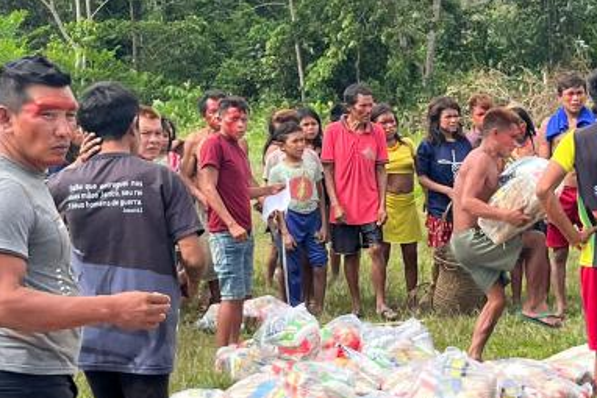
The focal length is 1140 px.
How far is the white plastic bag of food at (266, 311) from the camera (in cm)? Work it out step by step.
Opposite edges: (243, 316), (288, 305)
Real span ≈ 35.3 cm
Span in pixels = √((288 − 243)² + (316 − 305)²) = 46 px
Distance from the camera = focal length × real span ÷ span in pixels = 1140 × 35.3 ÷ 46 = 874.8 cm
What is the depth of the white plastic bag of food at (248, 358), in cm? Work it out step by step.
Opposite edges: (217, 371), (270, 347)
Real span ≈ 36.9 cm
Span in pixels = √((270 − 217)² + (371 − 347)²) = 58 px
Distance from the camera = focal length × real span ÷ span in pixels = 1140 × 36.9 ÷ 58 = 725.3 cm
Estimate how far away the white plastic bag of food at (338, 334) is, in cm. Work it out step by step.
Opposite edges: (341, 315), (341, 357)
Real span ≈ 28.4 cm
Span in pixels = 357 − 315 = 42 px
Distance from the camera = focal length × real span ÷ span in pixels = 1140 × 28.4 ÷ 42 = 770.9 cm
